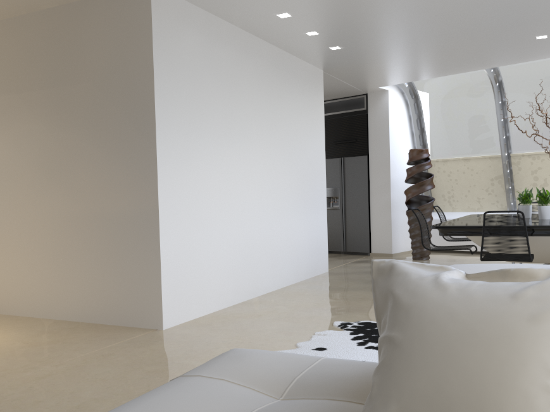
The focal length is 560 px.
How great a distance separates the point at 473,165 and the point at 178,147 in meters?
6.68

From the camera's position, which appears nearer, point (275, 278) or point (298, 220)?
point (275, 278)

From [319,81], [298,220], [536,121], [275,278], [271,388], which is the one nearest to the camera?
[271,388]

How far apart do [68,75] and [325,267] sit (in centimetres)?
441

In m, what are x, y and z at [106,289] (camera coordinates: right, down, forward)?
(-1.50, 0.75, 5.00)

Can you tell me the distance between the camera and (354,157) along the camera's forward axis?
10.2m

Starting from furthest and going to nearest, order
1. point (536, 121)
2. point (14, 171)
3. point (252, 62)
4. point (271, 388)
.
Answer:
point (536, 121) > point (252, 62) > point (14, 171) > point (271, 388)

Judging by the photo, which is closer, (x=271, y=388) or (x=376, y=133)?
(x=271, y=388)

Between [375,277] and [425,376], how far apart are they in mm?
397

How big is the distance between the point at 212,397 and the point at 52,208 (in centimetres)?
408

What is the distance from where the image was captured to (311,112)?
768cm

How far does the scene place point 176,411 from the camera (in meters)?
1.59

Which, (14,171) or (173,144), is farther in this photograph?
(14,171)

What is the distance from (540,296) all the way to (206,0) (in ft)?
15.4

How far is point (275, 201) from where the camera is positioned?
6.64 m

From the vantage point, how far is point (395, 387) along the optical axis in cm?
111

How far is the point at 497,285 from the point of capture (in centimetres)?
114

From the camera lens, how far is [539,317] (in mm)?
1025

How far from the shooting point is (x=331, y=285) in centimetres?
685

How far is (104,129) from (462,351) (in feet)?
14.5

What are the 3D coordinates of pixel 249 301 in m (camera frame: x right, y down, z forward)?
(-0.27, 1.01, 5.95)

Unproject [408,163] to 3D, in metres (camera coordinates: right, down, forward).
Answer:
(2.19, -0.70, 9.22)

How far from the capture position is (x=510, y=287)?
1118 millimetres
